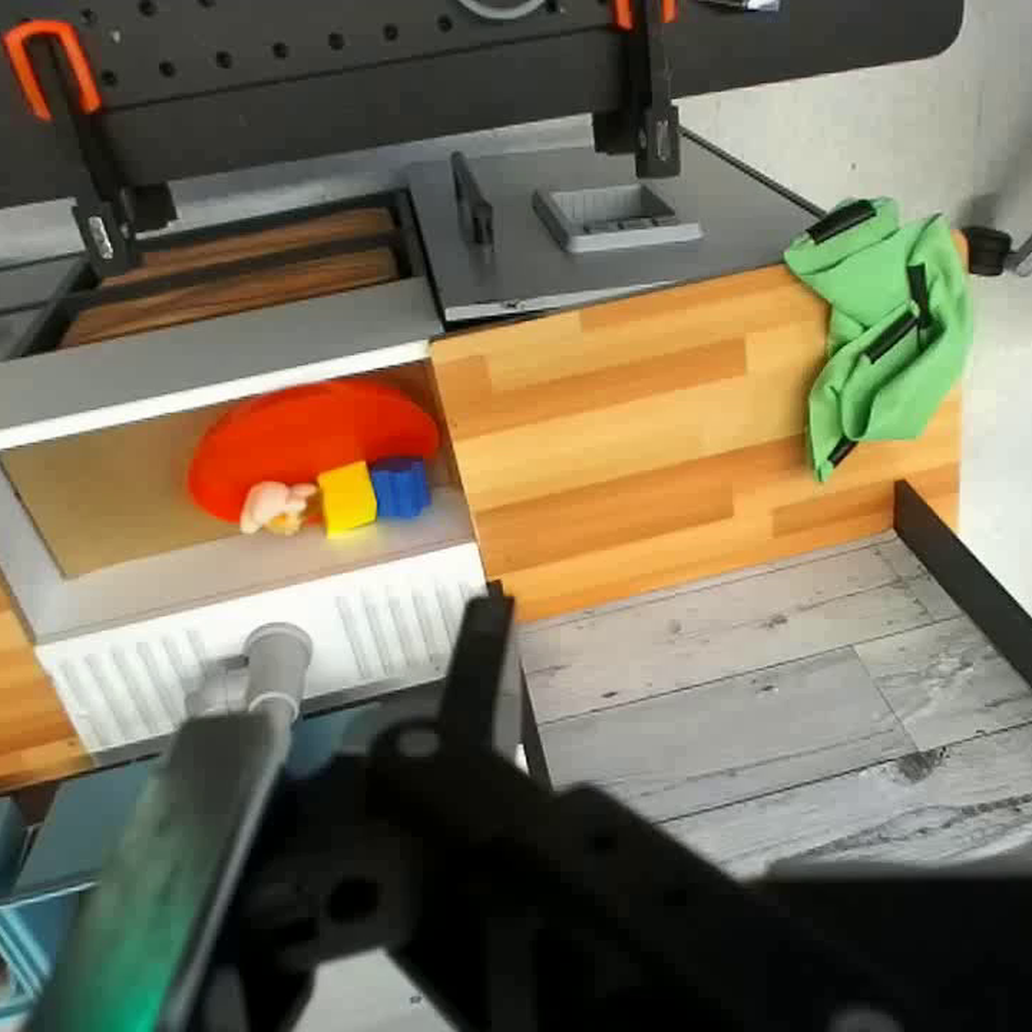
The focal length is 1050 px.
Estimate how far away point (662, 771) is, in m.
0.717
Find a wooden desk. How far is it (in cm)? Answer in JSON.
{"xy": [615, 429], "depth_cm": 78.7}
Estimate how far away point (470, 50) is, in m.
0.554
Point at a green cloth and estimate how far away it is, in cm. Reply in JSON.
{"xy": [895, 383], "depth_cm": 77.6}
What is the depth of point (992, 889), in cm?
9.5
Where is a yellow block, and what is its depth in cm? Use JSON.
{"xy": [349, 498], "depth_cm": 82.0}
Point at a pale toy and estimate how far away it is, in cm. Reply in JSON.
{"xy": [274, 503], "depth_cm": 80.7}
